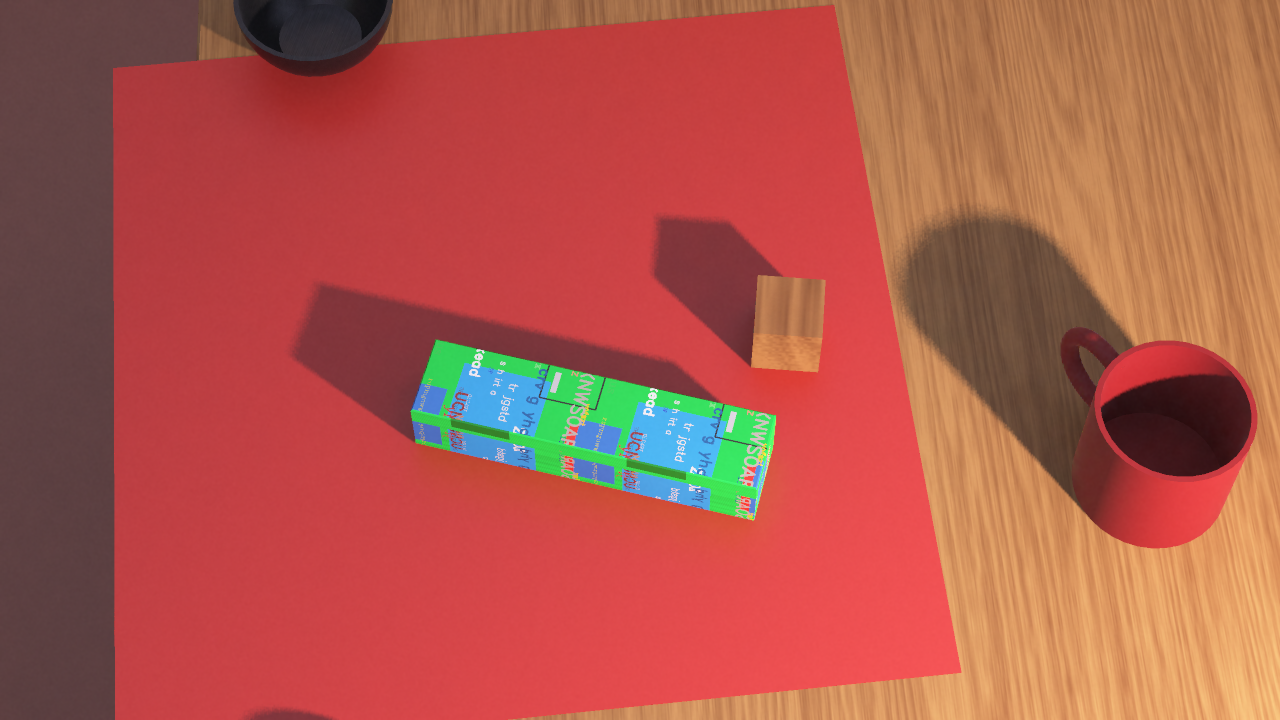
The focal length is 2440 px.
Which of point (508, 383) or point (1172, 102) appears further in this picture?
point (1172, 102)

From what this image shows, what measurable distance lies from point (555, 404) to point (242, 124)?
27.8 cm

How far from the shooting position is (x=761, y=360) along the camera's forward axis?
4.321ft

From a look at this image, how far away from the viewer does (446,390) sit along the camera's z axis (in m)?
1.27

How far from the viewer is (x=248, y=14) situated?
1415 millimetres

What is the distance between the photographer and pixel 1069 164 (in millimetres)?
1392

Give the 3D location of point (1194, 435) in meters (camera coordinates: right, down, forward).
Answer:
(0.295, 0.040, 1.299)

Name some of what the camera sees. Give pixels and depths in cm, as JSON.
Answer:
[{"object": "cube", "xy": [788, 323], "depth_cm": 129.6}, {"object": "bowl", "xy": [313, 32], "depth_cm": 143.4}]

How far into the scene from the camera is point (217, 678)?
4.045 feet

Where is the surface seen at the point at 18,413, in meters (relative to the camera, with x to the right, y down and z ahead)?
(-0.557, 0.048, 2.191)

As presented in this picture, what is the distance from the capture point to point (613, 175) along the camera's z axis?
4.553 ft

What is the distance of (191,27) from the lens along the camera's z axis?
7.908 ft

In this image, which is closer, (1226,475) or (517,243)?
(1226,475)

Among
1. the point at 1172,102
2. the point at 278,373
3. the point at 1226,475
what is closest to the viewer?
the point at 1226,475

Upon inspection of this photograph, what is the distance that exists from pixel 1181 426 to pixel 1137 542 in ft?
0.25

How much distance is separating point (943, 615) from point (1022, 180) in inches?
10.89

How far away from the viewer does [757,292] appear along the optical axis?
130.6cm

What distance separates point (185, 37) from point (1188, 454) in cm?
138.3
